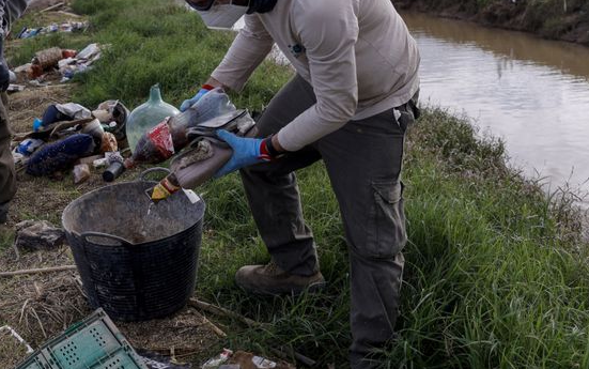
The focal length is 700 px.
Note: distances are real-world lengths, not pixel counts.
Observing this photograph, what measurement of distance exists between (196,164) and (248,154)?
20cm

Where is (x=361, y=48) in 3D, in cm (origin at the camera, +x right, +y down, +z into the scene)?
(24, -48, 246)

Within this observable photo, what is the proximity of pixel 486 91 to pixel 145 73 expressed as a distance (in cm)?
488

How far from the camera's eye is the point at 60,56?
8.61 m

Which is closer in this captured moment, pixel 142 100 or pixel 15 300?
pixel 15 300

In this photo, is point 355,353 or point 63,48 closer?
point 355,353

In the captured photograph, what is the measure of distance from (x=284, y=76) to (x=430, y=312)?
15.6 feet

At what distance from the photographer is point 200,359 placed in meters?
3.02

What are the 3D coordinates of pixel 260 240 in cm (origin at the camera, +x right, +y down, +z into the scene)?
(-18, 30, 378)

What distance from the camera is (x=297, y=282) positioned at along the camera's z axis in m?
3.29

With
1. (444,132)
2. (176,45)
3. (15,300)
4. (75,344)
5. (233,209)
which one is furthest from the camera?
(176,45)

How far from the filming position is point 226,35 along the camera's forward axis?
923 centimetres

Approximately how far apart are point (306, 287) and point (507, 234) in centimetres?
114

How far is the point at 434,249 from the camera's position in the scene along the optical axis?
324 cm

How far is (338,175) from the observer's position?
105 inches

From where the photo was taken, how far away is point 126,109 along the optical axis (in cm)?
586

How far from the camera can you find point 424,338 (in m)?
2.82

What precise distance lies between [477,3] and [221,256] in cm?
1397

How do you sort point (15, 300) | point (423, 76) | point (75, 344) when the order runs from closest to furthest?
point (75, 344)
point (15, 300)
point (423, 76)

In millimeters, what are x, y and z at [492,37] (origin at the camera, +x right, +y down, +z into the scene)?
(4029, -2983, 14158)

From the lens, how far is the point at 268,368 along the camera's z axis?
9.49ft

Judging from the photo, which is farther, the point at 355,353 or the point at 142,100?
the point at 142,100

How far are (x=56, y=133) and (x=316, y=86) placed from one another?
3.67 metres
